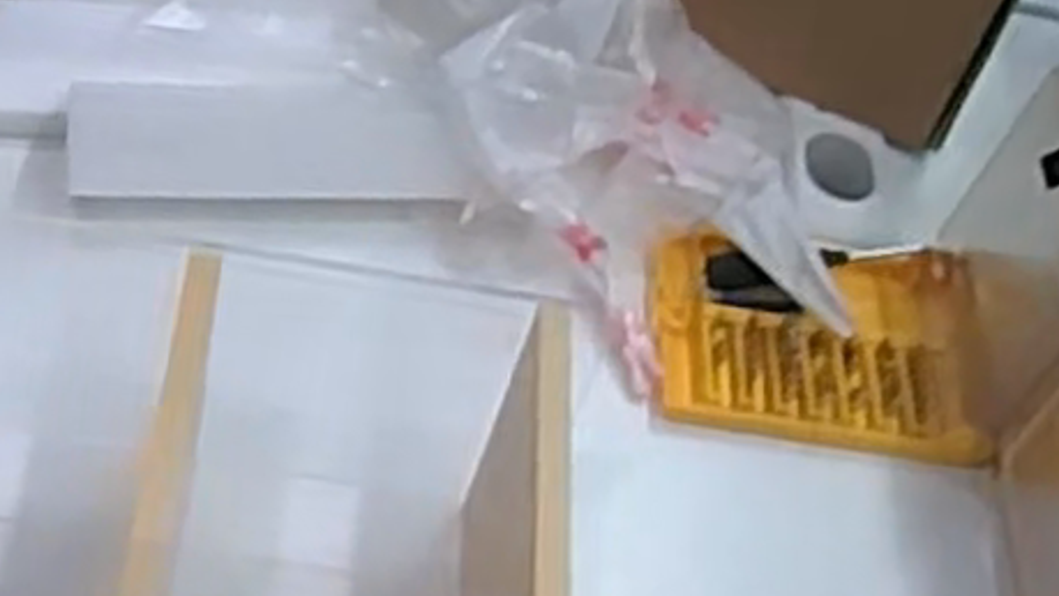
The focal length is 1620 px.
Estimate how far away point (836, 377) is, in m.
0.77
